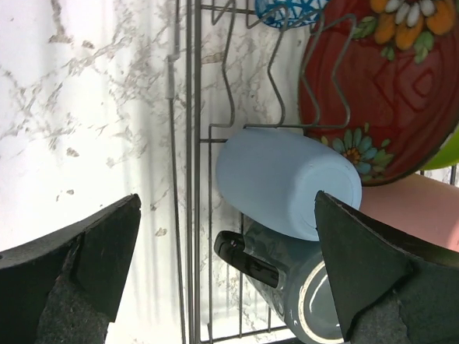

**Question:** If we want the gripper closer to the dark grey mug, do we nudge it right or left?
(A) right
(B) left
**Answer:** A

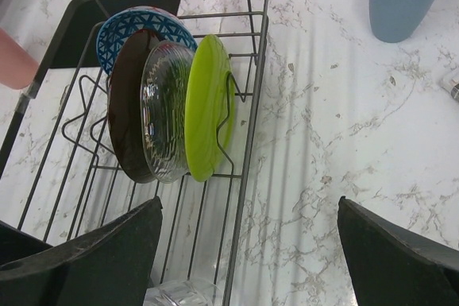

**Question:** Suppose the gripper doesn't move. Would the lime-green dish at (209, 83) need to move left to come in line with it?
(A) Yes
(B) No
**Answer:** B

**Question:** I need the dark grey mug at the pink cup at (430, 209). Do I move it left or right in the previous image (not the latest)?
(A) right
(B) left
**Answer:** A

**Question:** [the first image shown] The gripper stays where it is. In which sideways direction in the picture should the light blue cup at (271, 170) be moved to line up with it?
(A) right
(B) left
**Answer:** B

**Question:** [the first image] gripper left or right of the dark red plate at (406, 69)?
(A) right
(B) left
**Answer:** B

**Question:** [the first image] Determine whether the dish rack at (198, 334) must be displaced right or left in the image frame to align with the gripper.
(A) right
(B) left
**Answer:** A

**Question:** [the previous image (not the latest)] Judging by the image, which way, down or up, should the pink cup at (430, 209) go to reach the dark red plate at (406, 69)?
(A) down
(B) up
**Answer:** B

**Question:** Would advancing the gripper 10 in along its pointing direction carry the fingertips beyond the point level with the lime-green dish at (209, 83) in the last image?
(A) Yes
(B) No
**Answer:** A

